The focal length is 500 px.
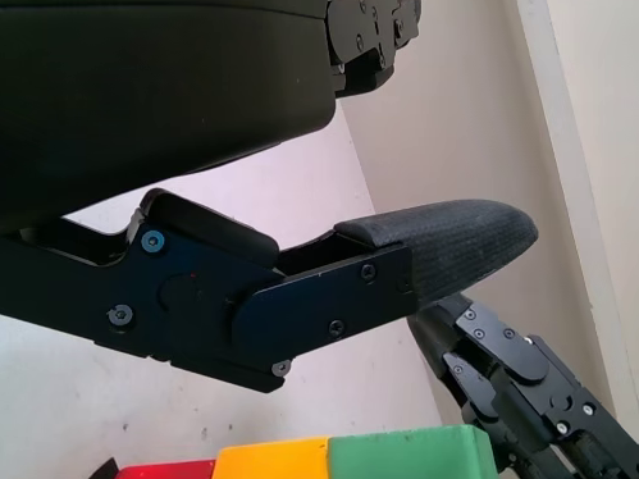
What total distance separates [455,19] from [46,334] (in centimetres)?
60.7

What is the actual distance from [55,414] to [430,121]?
591 millimetres

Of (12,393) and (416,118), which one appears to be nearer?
(12,393)

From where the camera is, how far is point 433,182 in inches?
27.54

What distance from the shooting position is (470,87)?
2.146 feet

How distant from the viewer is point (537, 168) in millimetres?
664

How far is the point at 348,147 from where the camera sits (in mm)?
689

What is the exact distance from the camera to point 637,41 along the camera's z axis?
24.22 inches

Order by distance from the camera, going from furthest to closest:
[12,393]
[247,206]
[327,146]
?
[327,146], [247,206], [12,393]

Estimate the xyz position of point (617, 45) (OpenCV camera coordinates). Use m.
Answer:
(0.360, -0.235, 0.620)

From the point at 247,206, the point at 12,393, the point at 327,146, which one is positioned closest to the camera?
the point at 12,393

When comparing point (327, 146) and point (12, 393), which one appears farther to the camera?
point (327, 146)

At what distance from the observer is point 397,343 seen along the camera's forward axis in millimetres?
653

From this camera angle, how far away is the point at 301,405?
37.8cm

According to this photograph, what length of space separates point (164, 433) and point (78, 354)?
0.210 ft

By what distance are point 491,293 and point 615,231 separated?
18.0 centimetres

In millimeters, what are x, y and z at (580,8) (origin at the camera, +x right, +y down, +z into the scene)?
(315, -279, 616)

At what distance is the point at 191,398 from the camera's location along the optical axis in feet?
0.88

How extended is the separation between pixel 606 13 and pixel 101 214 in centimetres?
63.7

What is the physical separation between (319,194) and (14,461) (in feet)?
1.33

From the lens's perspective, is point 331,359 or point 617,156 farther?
point 617,156

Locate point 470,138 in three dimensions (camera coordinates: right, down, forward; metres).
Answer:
(0.199, -0.133, 0.673)

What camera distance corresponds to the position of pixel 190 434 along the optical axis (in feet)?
0.85
